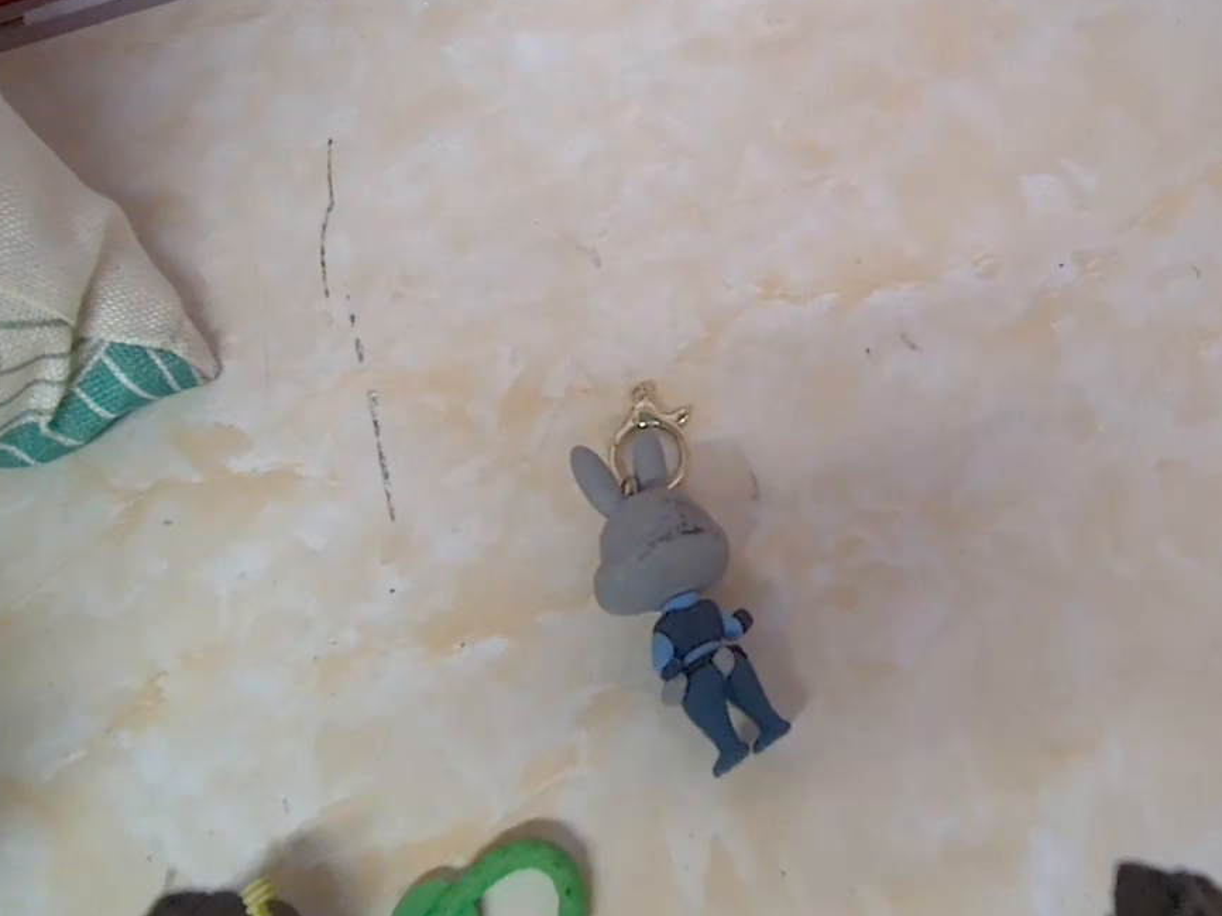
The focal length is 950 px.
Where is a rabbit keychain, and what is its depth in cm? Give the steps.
Position in the image: (661, 542)
Endpoints: (619, 430), (727, 772)
Size in pixels = √((727 − 619)² + (772 − 430)²) = 359 px
Actual size ≈ 9.4 cm
Distance from the camera = focal length × actual size ÷ size in pixels = 950 × 9.4 ÷ 359 = 24.9 cm
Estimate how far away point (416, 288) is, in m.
0.313
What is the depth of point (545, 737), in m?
0.242
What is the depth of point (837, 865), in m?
0.219
